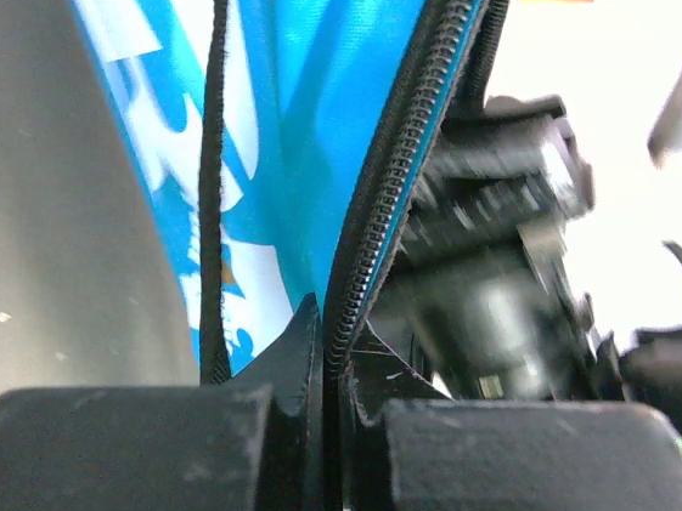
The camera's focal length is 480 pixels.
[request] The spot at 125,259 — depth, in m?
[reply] 0.243
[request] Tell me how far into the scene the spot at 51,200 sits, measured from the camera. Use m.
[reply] 0.206
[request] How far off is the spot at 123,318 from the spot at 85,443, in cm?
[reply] 23.8
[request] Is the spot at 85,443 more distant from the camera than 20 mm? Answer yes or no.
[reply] Yes.
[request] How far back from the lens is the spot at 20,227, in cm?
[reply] 19.6
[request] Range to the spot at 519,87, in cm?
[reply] 73.4
